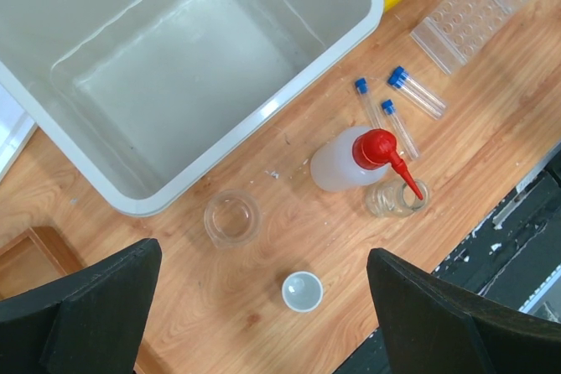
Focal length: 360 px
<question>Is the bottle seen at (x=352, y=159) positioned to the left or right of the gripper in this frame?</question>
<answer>right</answer>
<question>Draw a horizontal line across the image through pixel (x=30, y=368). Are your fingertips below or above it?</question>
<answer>above</answer>
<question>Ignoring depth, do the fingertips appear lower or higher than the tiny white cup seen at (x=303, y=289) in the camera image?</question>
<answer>higher</answer>
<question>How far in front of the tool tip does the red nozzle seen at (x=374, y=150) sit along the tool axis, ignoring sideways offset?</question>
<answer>15.0 cm</answer>
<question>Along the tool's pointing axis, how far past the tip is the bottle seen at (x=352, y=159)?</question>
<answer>16.5 cm</answer>
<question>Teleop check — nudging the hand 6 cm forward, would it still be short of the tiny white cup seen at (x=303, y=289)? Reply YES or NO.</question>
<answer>YES</answer>
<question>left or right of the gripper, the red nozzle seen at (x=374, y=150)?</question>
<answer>right</answer>
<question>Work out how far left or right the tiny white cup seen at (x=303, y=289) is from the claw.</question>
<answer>right by 4.3 cm</answer>
